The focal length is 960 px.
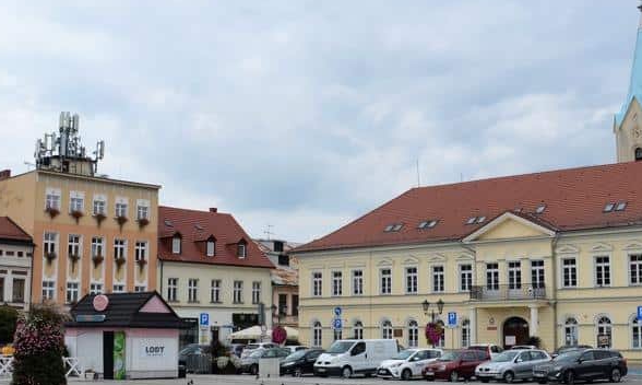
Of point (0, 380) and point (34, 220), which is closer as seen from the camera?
point (0, 380)

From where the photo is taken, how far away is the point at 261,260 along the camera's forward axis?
78.4m

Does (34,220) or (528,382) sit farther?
(34,220)

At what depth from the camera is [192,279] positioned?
7351cm

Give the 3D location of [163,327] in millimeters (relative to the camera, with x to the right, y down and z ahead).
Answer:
(-6184, 5289, 37379)

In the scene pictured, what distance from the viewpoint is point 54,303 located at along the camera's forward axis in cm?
2427

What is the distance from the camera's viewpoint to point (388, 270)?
66.0 meters

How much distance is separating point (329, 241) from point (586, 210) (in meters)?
19.3

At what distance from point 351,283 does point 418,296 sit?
5.86 metres

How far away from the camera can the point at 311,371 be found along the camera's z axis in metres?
47.6

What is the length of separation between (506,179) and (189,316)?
83.1 ft

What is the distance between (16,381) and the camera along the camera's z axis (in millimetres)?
24881

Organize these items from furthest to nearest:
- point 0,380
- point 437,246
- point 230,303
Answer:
point 230,303, point 437,246, point 0,380

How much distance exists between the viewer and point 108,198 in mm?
69106

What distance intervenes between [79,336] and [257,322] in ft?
132

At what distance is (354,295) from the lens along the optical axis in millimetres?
67490

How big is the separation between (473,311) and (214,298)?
22627 millimetres

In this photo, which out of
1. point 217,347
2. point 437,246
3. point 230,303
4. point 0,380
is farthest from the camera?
point 230,303

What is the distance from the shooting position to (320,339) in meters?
69.6

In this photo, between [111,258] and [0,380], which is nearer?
[0,380]

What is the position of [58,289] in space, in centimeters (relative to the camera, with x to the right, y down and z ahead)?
(-1789, 659, 6499)

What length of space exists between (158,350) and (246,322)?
38697 mm

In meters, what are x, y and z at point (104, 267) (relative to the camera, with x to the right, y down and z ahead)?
(-15.45, 5.34, 68.04)
